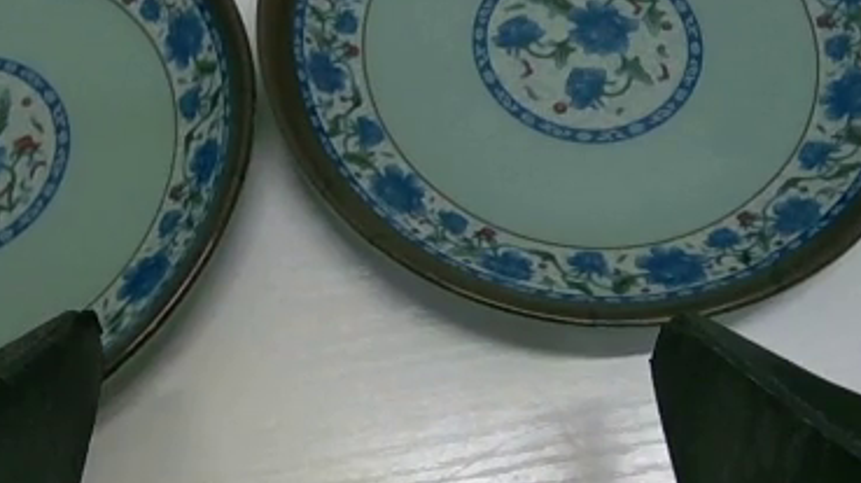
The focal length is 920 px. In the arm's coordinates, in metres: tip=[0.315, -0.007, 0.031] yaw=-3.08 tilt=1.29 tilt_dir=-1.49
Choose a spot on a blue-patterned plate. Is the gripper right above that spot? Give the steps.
Blue-patterned plate: at (598, 26)
Spot straight below the gripper: (397, 396)
Gap right in the picture ≈ 0.049 m
Gap up in the picture ≈ 0.086 m
Picture right, in the arm's axes = (cos(yaw), sin(yaw)) = (cos(-3.08), sin(-3.08)) = (-0.998, -0.062)
Picture up, in the arm's axes = (-sin(yaw), cos(yaw)) = (0.062, -0.998)
Move = gap right × picture right + gap up × picture up = 0.049 × (-0.998, -0.062) + 0.086 × (0.062, -0.998) = (-0.044, -0.089) m
Target = tip + move = (0.315, -0.007) + (-0.044, -0.089) = (0.271, -0.096) m
Distance to move = √((-0.044)² + (-0.089)²) = 0.099 m
Lined up (within 0.02 m)? 0.099 ≥ 0.02, so no
